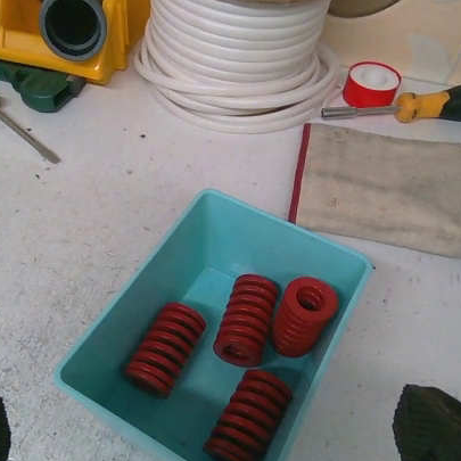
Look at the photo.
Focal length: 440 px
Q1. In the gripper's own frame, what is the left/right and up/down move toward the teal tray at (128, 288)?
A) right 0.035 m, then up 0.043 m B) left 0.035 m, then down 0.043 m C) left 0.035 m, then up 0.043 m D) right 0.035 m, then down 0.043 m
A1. B

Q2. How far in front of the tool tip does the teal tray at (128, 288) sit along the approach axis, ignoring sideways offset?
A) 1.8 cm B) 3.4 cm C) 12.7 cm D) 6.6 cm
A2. C

